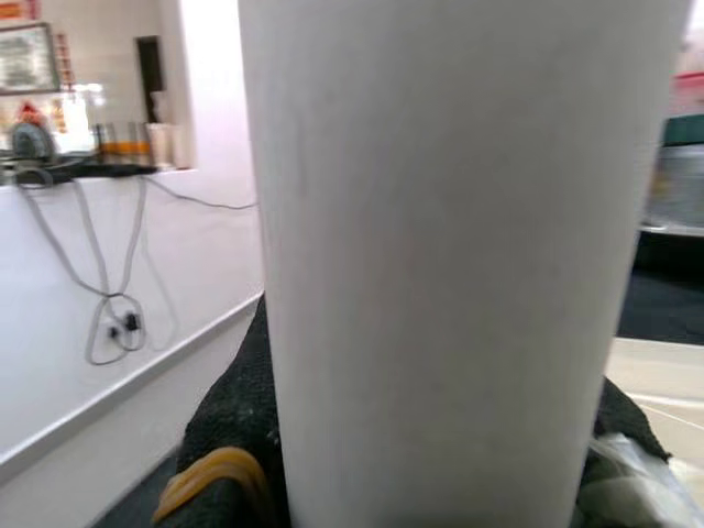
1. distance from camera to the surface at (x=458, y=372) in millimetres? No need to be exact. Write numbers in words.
fifty-three millimetres
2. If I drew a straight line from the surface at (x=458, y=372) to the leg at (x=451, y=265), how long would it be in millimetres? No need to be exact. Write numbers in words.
fourteen millimetres
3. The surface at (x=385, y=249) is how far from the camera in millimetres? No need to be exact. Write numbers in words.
fifty millimetres
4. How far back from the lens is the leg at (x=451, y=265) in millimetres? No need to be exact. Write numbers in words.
forty-nine millimetres
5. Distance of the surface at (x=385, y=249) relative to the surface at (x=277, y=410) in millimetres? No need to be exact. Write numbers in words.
thirty-three millimetres
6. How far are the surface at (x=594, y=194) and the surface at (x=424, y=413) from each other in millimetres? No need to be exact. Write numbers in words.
thirty-two millimetres
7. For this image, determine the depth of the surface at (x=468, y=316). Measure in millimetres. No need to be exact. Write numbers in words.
fifty-one millimetres
